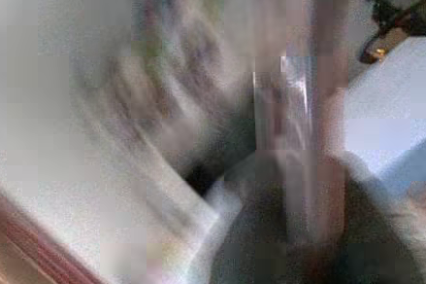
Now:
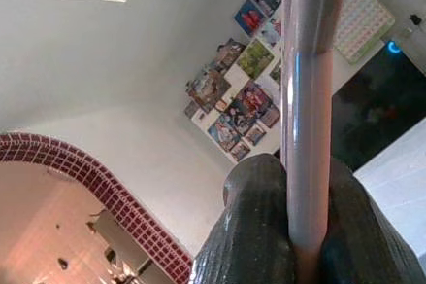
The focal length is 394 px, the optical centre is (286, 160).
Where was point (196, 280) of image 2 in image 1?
on the gripper
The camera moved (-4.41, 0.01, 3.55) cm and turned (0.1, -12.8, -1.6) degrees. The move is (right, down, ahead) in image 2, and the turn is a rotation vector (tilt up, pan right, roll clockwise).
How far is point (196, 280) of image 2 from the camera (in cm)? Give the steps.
Same point in image 1: it moves with the camera, so can't triangulate
Depth by eye ≈ 5.9 cm
